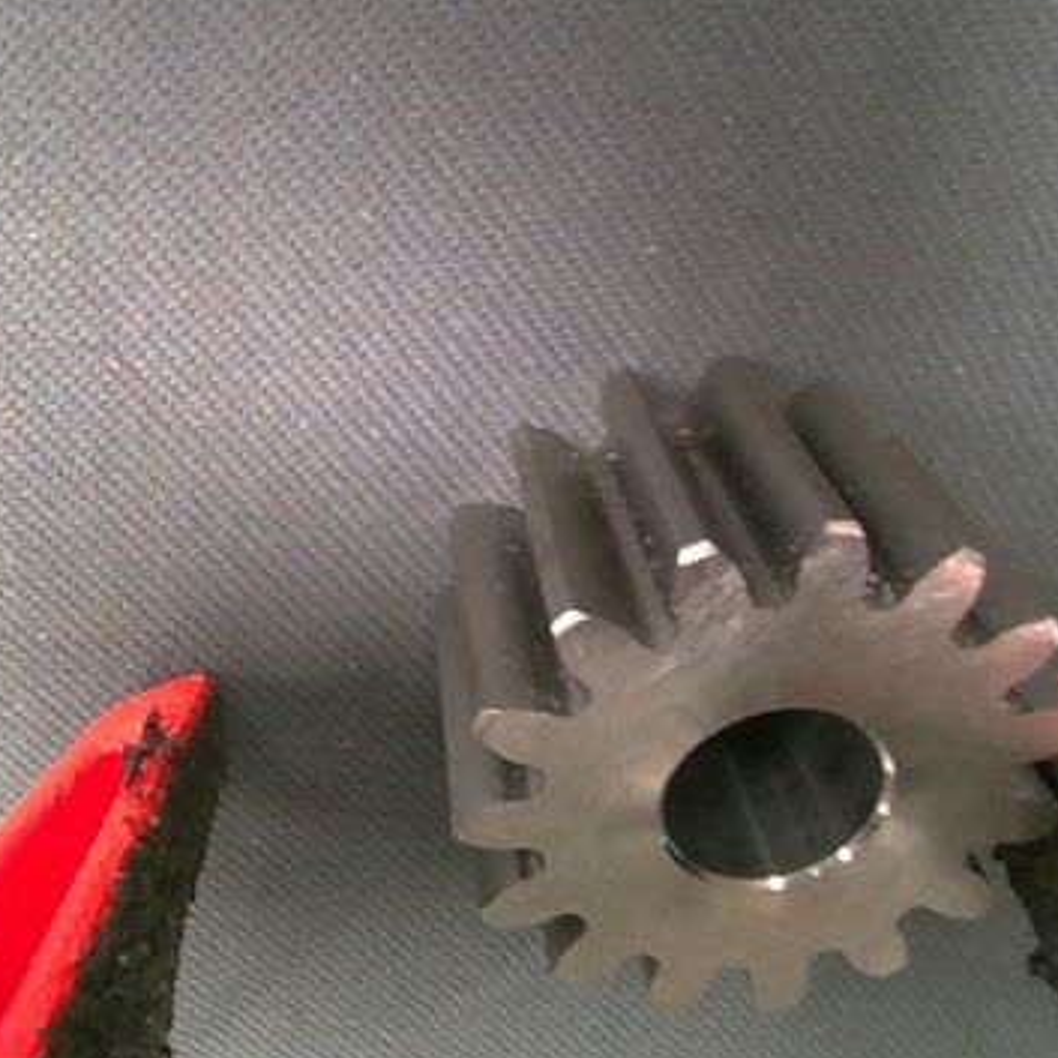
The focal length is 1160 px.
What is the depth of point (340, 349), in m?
0.087
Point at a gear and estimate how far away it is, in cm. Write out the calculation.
Position in the image: (732, 756)
Opposite edges: (469, 508), (930, 910)
Size in the image = √((930 - 469)² + (910 - 508)²) = 612 px
True size ≈ 4.4 cm
Depth = focal length × true size / size in the image = 1160 × 4.4 / 612 = 8.3 cm
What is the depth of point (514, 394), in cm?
9.0
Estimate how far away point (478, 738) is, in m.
0.075
